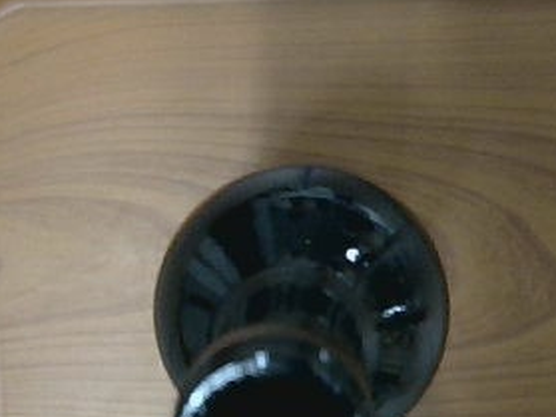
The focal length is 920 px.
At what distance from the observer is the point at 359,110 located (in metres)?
0.374

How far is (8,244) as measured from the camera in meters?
0.385

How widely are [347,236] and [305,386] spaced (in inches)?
3.40

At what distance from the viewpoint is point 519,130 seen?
0.371 metres

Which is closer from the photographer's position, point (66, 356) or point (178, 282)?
point (178, 282)

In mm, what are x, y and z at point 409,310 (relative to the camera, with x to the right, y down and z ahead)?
(33, 25, 229)

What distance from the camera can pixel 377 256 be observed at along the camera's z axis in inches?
8.87

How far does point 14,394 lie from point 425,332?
0.217m

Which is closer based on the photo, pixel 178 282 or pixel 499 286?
pixel 178 282

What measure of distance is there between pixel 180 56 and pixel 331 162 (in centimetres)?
7.5

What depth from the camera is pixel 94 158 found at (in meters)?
0.381

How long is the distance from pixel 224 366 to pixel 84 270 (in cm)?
25.1

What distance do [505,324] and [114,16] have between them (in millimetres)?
203

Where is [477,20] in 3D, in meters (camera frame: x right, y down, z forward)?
(0.080, -0.075, 0.370)

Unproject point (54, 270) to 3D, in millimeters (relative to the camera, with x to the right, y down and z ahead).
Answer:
(-93, 26, 385)

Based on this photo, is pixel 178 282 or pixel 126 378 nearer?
pixel 178 282

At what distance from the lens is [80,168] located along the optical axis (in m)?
0.382

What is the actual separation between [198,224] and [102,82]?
0.479ft

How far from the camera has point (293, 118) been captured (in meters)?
0.376

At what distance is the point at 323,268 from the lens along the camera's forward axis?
0.208 m

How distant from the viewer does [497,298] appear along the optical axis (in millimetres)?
376
